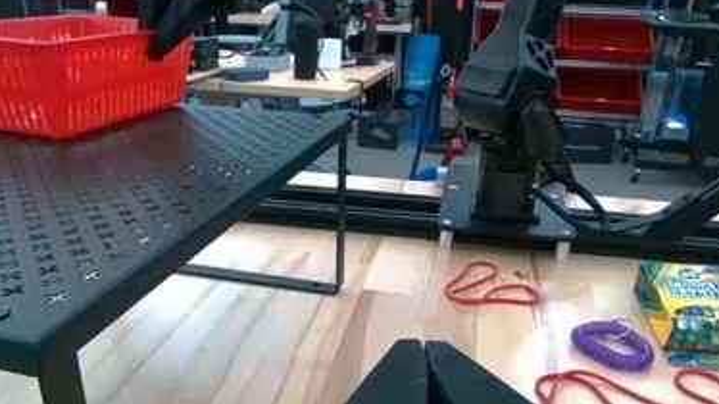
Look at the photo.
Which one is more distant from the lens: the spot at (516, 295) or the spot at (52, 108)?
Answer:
Looks like the spot at (516, 295).
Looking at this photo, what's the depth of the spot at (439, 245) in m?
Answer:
0.583 m.
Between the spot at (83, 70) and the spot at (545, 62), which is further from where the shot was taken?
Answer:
That's the spot at (545, 62).
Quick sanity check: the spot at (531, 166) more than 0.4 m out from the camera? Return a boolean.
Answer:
True
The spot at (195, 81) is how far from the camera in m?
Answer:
It's roughly 1.837 m from the lens.
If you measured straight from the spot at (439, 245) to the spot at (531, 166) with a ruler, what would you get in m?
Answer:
Somewhere around 0.110 m.
